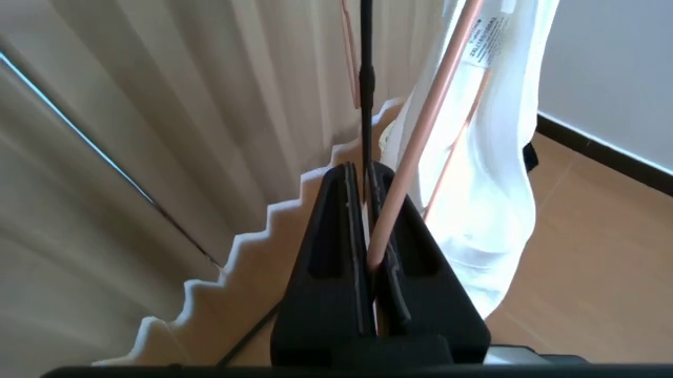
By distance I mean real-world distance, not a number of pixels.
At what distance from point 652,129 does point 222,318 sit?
1.679 metres

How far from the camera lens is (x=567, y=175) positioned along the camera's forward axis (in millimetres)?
1429

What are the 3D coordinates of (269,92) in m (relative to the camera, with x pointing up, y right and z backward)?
(0.280, -0.183, -0.973)

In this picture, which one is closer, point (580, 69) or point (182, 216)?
point (182, 216)

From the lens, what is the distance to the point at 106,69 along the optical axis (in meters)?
0.622

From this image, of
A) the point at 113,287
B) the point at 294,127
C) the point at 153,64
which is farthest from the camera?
the point at 294,127

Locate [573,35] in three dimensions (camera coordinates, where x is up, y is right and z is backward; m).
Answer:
(0.570, 0.873, -1.231)

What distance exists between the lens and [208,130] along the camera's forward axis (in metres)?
0.885

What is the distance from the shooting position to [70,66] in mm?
577

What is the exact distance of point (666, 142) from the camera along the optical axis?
1209 millimetres

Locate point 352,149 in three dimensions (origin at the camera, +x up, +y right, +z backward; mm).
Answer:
(190, 86, -1574)

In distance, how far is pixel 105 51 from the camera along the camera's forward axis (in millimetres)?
602

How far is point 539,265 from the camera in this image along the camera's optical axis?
4.032ft

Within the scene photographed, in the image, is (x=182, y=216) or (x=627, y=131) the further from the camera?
(x=627, y=131)

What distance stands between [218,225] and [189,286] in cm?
26.4

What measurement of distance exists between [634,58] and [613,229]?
60.9 cm

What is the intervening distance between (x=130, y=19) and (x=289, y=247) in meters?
0.923

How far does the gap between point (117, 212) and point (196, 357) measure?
60.2 centimetres

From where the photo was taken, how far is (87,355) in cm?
101.6

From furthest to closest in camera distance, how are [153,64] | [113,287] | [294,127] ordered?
[294,127] > [113,287] > [153,64]

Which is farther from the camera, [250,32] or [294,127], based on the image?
[294,127]

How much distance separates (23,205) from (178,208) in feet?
1.129

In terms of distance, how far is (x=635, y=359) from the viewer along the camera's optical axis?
3.365ft
